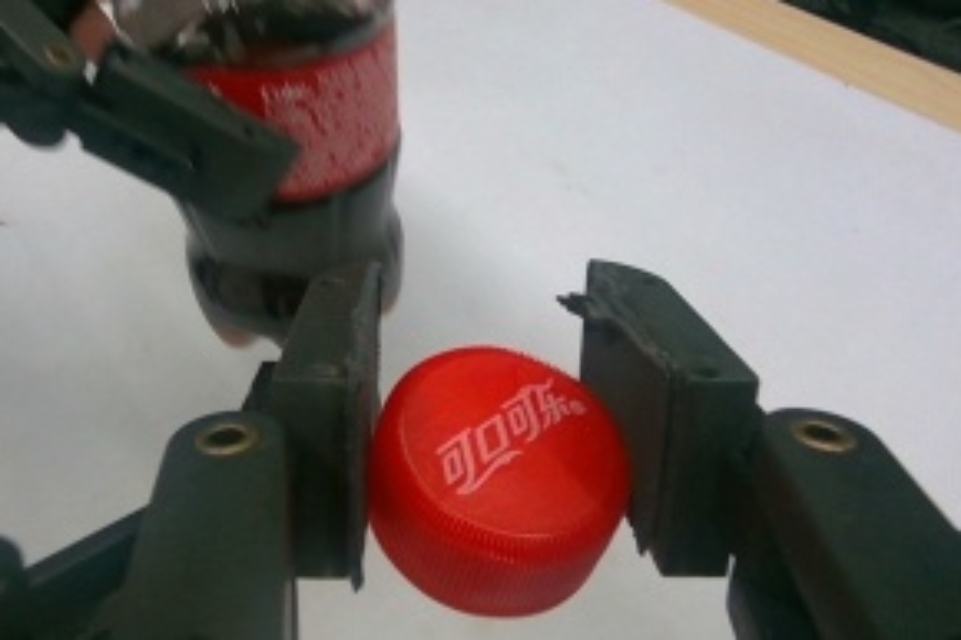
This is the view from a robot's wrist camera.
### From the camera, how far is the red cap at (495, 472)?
About 3.1 inches.

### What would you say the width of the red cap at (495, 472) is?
I'd estimate 1.1 inches.

